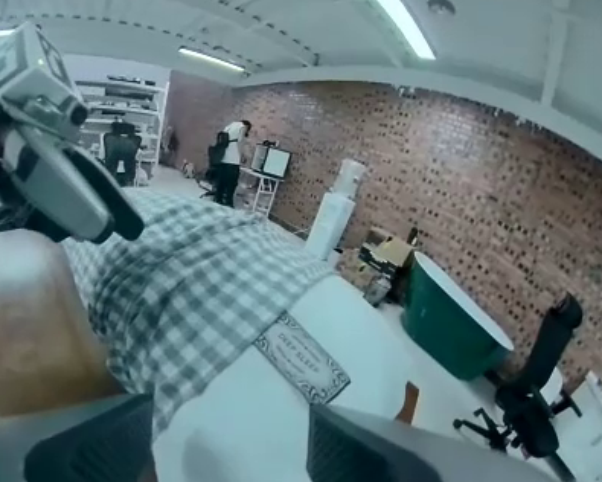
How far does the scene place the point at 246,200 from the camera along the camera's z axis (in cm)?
412.2

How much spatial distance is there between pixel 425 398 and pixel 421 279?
1.08 m

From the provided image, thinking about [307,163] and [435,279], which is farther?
[307,163]

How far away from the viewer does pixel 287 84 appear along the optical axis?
4.03m

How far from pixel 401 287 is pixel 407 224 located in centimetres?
74.3

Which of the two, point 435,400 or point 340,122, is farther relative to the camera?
point 340,122

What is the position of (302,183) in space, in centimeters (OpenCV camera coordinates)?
(4.1, -92.0, 386.8)

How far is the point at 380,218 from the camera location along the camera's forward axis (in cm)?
312.3

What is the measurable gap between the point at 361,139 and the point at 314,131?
2.677 feet

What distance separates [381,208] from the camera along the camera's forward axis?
3111mm

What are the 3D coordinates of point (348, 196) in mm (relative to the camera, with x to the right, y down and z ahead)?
(604, -570, 3091)

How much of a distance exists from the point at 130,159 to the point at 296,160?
2547mm

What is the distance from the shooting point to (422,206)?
2.81 m

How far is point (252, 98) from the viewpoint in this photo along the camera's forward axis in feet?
14.94

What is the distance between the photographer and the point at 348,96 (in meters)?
3.37

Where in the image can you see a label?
[304, 359]

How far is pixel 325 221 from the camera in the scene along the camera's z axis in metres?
3.12
